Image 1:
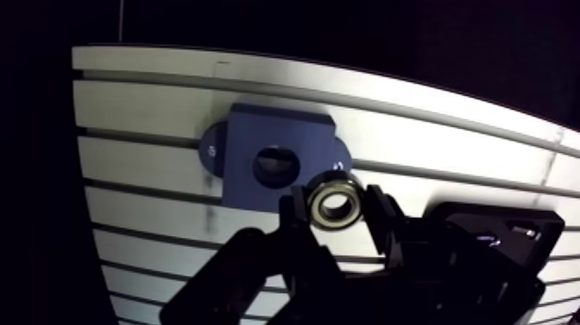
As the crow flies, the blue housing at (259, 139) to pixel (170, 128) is 3 inches.
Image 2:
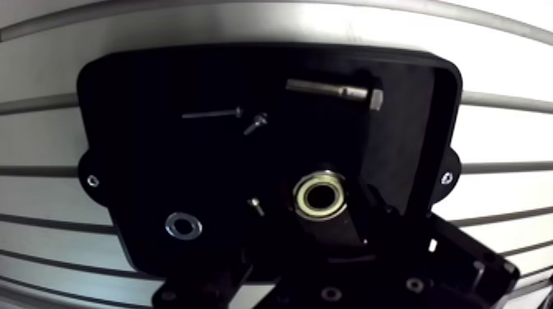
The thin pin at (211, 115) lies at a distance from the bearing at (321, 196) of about 3 inches.
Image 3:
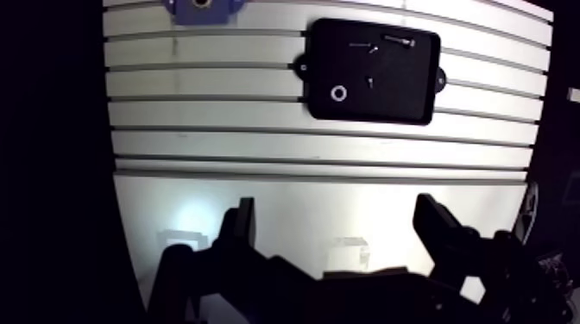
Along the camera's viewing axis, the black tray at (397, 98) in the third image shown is 19 inches out.
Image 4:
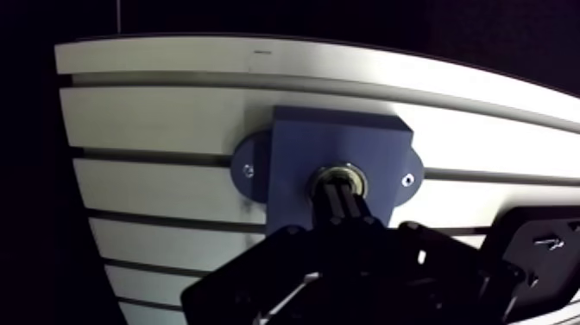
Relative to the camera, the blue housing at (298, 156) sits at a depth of 7 inches.
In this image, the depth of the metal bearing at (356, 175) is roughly 7 inches.
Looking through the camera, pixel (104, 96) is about 7 inches away.
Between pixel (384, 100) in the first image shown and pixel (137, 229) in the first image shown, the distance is 10 inches.
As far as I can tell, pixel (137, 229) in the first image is 12 inches from the camera.
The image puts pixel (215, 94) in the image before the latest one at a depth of 19 inches.
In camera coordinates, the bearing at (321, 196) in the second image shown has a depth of 7 inches.
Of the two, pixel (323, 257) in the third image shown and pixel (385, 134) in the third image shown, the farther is pixel (323, 257) in the third image shown.
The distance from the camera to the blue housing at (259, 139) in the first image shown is 9 inches.
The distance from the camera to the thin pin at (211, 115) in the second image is 6 inches.
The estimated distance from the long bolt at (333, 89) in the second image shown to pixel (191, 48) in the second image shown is 3 inches.
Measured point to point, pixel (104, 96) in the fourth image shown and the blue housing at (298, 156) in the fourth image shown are 5 inches apart.
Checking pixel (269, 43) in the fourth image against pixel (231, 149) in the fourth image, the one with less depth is pixel (269, 43) in the fourth image.
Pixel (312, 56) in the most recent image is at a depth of 7 inches.
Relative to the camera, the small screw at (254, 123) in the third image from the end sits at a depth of 6 inches.
